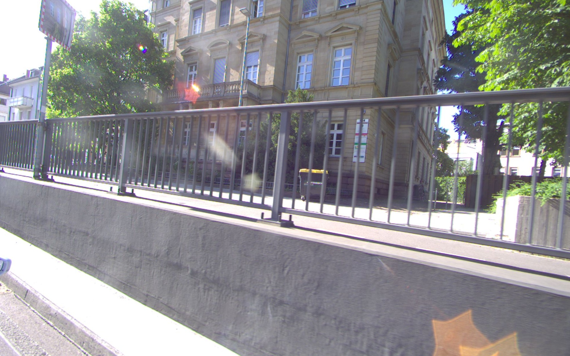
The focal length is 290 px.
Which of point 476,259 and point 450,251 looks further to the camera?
point 450,251

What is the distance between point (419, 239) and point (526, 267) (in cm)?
180

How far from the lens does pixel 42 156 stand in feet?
16.2

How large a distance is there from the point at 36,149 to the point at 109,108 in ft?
66.4

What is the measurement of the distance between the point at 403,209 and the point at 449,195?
34.2 meters

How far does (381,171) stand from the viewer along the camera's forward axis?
61.7 ft

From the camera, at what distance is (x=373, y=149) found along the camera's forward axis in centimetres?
1694

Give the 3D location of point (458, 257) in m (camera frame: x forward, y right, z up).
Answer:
(4.83, 2.83, -1.14)

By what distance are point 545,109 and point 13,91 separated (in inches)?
2461

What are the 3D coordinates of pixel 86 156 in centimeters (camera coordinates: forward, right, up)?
(416, -284, 41)

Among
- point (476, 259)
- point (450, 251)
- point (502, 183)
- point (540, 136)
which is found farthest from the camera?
point (502, 183)

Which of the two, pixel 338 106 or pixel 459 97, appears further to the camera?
pixel 338 106

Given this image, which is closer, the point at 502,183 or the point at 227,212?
the point at 227,212

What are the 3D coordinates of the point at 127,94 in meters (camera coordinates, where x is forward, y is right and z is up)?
(18.82, -10.20, 5.66)

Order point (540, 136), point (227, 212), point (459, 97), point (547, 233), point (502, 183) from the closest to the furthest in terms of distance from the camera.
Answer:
point (540, 136), point (459, 97), point (547, 233), point (227, 212), point (502, 183)

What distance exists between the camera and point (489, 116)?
1793mm

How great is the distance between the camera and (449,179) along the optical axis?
4162 centimetres

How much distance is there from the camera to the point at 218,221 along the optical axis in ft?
20.6

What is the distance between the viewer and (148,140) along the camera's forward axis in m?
3.59

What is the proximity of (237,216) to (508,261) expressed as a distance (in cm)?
550

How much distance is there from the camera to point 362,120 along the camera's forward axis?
2160mm

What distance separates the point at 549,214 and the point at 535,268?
196 centimetres

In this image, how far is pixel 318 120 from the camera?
2.43 meters
